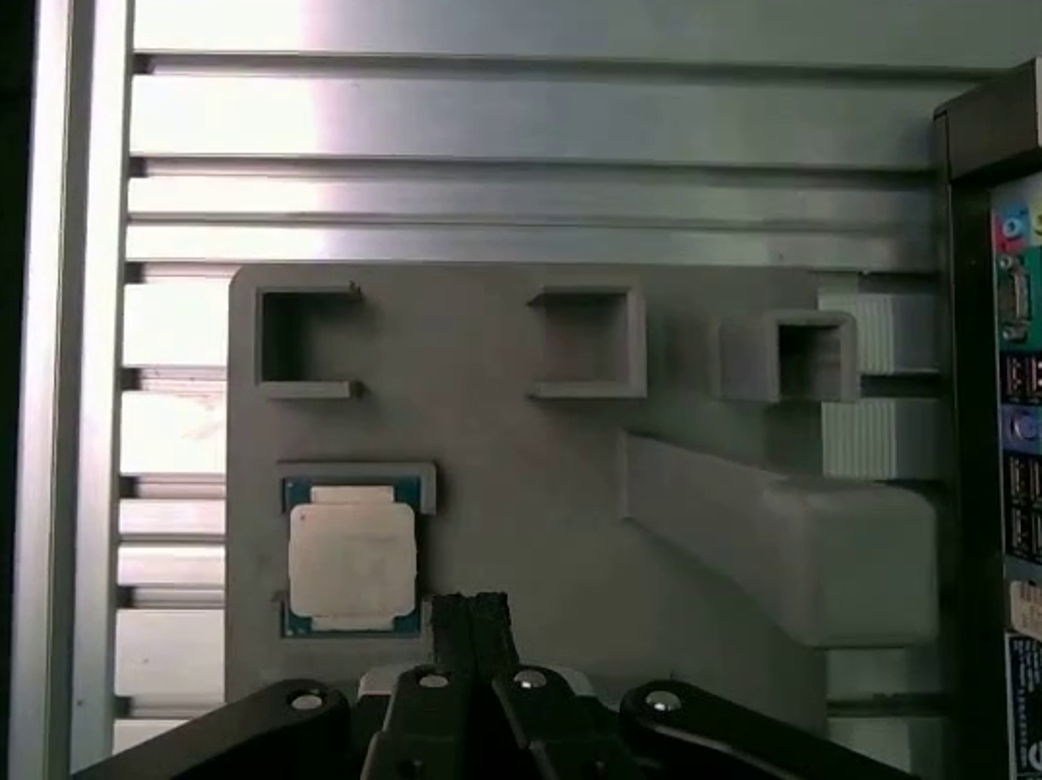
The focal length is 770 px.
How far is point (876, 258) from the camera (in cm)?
28.8
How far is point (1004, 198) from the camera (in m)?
0.27
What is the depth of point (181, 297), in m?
0.28
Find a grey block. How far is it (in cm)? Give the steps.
Pixel: (816, 345)
Edge pixels: (715, 356), (857, 356)
Apparent size = 857 − 715 = 142 px
Physical size ≈ 4.6 cm
Depth = focal length × physical size / apparent size = 770 × 4.6 / 142 = 24.9 cm
